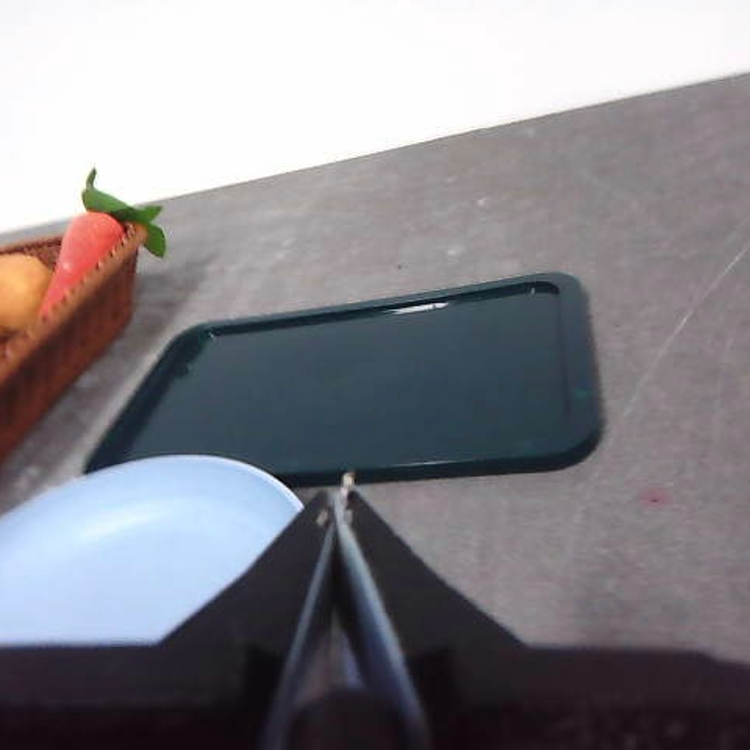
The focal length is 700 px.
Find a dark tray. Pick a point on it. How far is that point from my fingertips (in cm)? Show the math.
Where the fingertips would meet: pixel (341, 542), depth ≈ 12.3 cm
Dark tray: pixel (467, 378), depth ≈ 36.2 cm
Ahead = object depth - fingertip depth = 36.2 - 12.3 = 23.9 cm
Right of the fingertips ≈ 6.7 cm
Down from the fingertips ≈ -2.7 cm
Straight-line distance = sqrt(ahead^2 + right^2 + down^2) = sqrt(23.9^2 + 6.7^2 + (-2.7)^2) = 25.0 cm
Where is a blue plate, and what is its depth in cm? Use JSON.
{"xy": [110, 558], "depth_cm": 31.7}
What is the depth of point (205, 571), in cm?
29.7
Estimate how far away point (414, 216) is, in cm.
56.8
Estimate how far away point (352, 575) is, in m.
0.106
